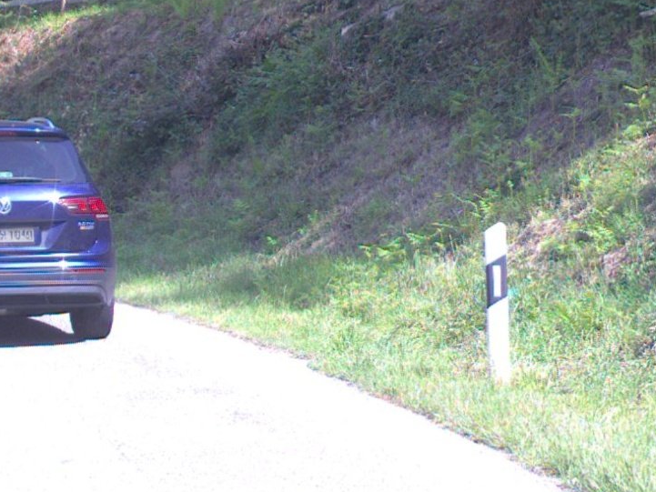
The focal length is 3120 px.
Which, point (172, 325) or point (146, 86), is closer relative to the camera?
point (172, 325)

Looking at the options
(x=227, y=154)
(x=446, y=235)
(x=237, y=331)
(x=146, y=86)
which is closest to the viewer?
(x=237, y=331)

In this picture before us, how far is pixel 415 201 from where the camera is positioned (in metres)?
28.0

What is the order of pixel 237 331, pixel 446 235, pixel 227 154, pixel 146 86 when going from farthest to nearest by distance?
pixel 146 86, pixel 227 154, pixel 446 235, pixel 237 331

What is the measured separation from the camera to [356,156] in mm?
30759

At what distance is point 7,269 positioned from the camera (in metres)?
21.5

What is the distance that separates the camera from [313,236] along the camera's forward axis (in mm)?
29614

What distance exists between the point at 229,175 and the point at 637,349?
56.4 feet

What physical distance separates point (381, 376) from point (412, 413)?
1962 mm

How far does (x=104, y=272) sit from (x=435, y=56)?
9866mm

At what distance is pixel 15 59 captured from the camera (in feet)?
151

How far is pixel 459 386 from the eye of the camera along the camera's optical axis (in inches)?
700

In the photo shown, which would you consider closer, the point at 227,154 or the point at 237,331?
the point at 237,331

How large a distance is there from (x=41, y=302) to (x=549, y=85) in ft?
24.2

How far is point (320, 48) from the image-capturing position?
3559 cm

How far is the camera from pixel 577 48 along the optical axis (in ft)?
91.5

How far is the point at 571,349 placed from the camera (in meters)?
18.9

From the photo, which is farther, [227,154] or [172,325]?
[227,154]

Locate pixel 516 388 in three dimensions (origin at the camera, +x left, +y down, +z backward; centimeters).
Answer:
(-102, 77, -1688)

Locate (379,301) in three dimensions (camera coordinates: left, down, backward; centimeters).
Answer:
(-40, 43, -2422)

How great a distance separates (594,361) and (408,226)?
8739 mm

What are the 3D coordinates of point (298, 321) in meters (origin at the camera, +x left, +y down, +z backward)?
(0.22, 0.55, -23.15)

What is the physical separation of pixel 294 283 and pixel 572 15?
11.9 feet
